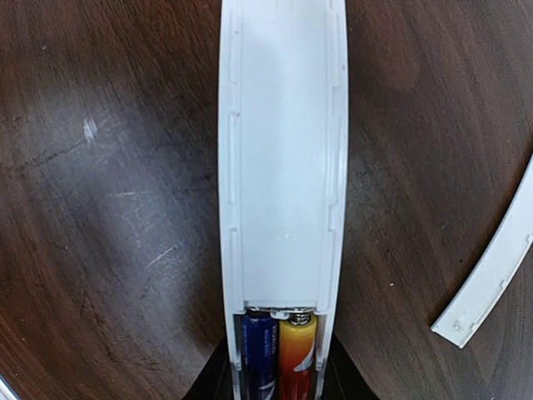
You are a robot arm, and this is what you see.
Q1. Tell me how far the end effector's fingertips are from the white cover strip near x=484, y=287. Use centimeters. Leave out the unit.
A1. 9.8

